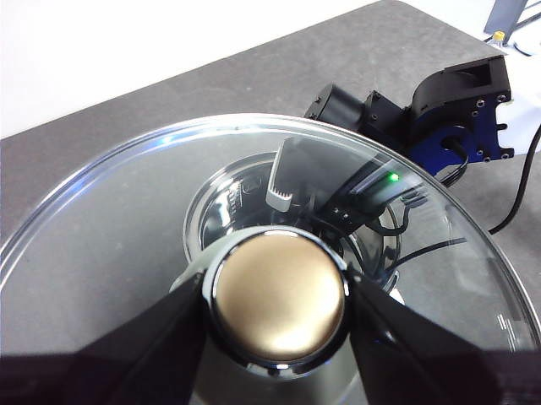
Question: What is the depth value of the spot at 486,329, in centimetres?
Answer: 18.7 cm

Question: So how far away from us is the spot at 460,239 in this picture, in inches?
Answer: 7.9 in

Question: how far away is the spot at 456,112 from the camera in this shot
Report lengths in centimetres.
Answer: 31.3 cm

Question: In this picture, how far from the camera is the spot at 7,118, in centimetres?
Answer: 64.7 cm

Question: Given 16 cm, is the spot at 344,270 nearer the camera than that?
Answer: yes

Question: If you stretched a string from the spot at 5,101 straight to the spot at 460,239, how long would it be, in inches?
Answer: 28.1 in

